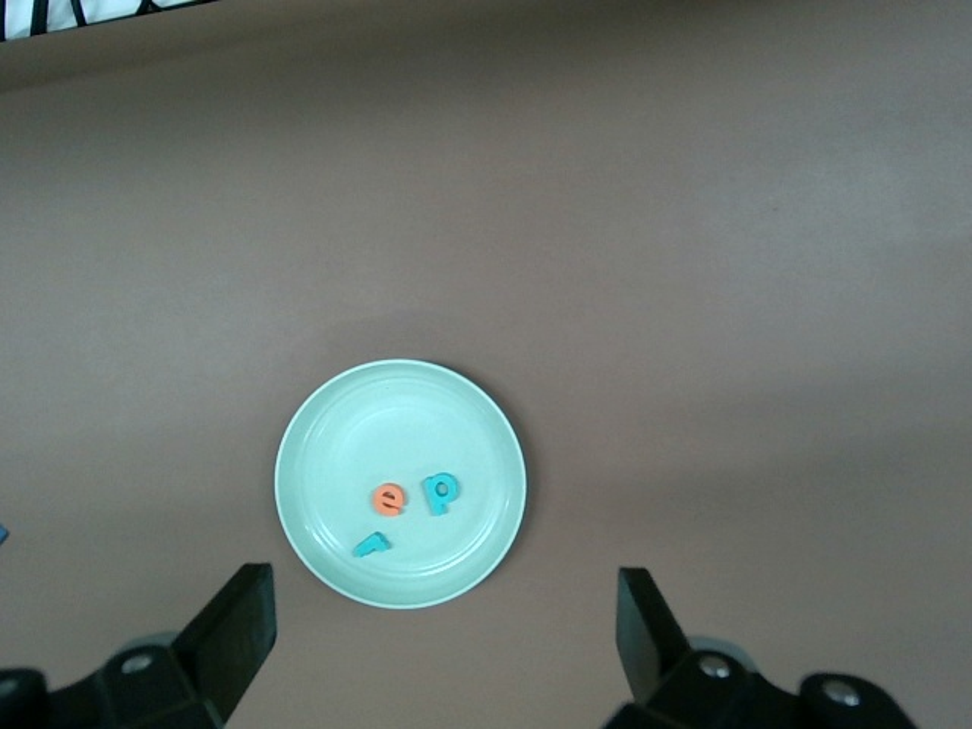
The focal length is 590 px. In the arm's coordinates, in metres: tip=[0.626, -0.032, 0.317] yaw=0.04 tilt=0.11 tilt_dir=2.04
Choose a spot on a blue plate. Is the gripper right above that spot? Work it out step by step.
Blue plate: pixel (410, 424)
Where the gripper would land: (491, 436)
Error right in the image ≈ -0.066 m
Error up in the image ≈ 0.010 m
Image right, in the arm's axes = (cos(yaw), sin(yaw)) = (cos(0.04), sin(0.04)) = (0.999, 0.040)
Image up, in the arm's axes = (-sin(yaw), cos(yaw)) = (-0.040, 0.999)
Move = error right × image right + error up × image up = -0.066 × (0.999, 0.040) + 0.010 × (-0.040, 0.999) = (-0.066, 0.007) m
Goal = tip + move = (0.626, -0.032) + (-0.066, 0.007) = (0.560, -0.025) m
Length of the move = √((-0.066)² + 0.007²) = 0.066 m
Lined up (within 0.02 m)? 0.066 ≥ 0.02, so no
